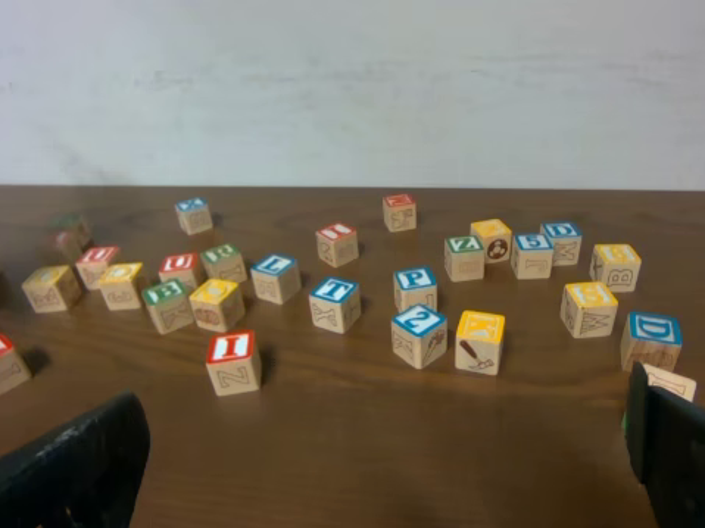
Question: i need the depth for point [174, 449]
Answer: 304 millimetres

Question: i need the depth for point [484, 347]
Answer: 319 millimetres

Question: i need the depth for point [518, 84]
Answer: 531 millimetres

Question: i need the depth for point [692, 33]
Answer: 469 millimetres

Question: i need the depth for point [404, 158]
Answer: 604 millimetres

